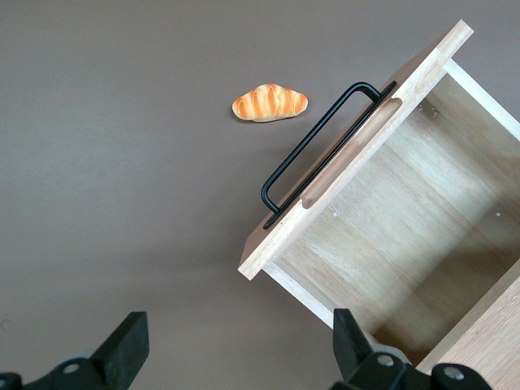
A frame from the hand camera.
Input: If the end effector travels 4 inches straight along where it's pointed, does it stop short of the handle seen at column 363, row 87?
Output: Yes
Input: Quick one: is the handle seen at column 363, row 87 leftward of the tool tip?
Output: No
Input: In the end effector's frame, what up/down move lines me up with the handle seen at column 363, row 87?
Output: Up 5.5 inches
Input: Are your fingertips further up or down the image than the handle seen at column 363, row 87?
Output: Down
